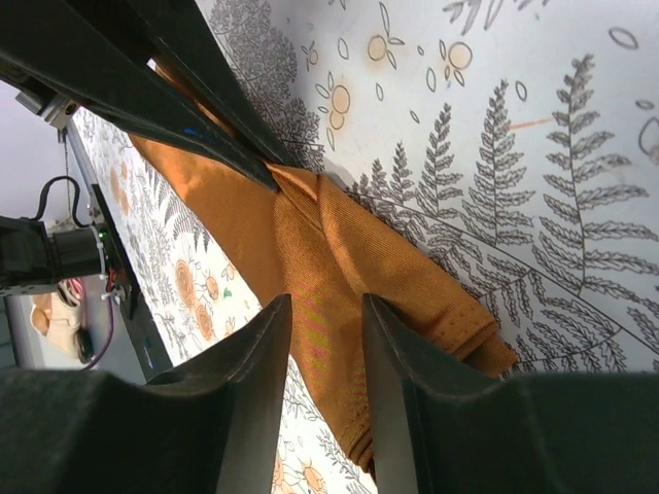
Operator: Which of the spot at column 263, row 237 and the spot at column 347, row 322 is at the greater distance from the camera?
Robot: spot at column 263, row 237
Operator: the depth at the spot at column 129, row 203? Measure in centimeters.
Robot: 42.6
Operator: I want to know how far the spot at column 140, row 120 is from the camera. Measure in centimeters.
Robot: 13.3
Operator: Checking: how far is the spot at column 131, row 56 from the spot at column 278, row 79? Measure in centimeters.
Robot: 7.4
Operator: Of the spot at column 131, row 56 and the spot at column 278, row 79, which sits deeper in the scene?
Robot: spot at column 278, row 79
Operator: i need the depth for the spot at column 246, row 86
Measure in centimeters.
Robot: 20.7
